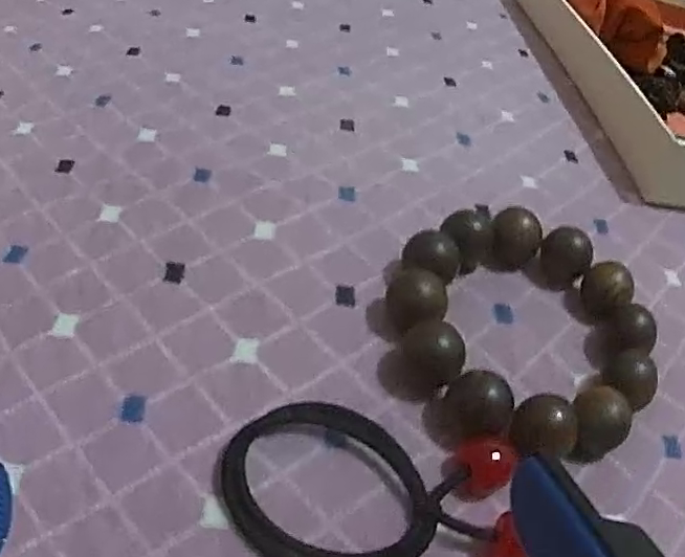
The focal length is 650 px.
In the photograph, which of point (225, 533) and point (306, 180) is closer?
point (225, 533)

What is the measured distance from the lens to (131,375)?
168 mm

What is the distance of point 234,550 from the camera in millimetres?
140

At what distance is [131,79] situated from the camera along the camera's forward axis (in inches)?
11.06

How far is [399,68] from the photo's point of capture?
0.32 m

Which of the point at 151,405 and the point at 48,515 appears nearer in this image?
the point at 48,515

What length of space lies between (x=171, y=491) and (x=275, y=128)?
167mm

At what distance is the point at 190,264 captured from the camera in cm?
20.2

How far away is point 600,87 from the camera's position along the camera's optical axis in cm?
30.8

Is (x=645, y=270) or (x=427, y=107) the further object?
(x=427, y=107)

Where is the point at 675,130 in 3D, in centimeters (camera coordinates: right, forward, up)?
(19.1, 32.7, 8.2)

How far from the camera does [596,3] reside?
0.34 metres

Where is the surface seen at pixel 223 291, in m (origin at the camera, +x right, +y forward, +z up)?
(-0.036, 0.196, -0.004)

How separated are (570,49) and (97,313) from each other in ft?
0.96

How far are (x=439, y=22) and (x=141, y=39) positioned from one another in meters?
0.18

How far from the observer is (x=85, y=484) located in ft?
0.47

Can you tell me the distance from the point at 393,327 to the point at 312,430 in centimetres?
4.6
